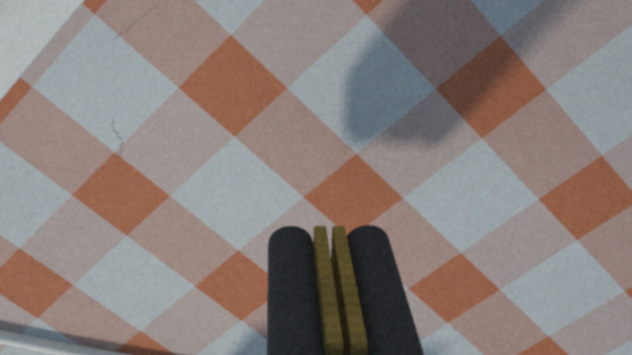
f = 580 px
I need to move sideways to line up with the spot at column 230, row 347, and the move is 0.9 inches left.
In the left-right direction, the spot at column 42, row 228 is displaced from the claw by 2.6 inches left.
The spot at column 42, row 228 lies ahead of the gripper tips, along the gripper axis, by 1.0 inches.
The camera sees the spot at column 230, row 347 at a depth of 6.1 inches.
